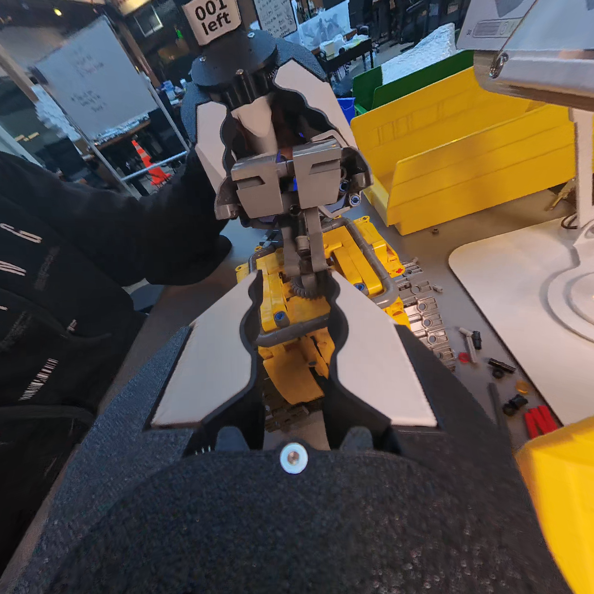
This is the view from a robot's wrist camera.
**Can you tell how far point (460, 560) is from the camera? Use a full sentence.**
Measured from the camera, point (460, 560) is 3.9 centimetres away.

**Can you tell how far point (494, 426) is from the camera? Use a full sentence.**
Measured from the camera, point (494, 426) is 6.1 centimetres away.

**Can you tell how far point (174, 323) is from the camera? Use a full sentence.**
Measured from the camera, point (174, 323) is 37.6 centimetres away.

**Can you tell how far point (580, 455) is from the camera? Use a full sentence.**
Measured from the camera, point (580, 455) is 10.7 centimetres away.

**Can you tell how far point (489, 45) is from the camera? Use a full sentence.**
Measured from the camera, point (489, 45) is 17.9 centimetres away.

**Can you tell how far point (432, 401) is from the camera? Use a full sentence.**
Measured from the camera, point (432, 401) is 6.7 centimetres away.

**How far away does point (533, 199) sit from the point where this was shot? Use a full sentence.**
The z-distance from the camera to point (533, 199) is 29.4 centimetres.

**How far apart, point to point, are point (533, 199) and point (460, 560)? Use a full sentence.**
The distance of point (533, 199) from point (460, 560) is about 39.2 centimetres.

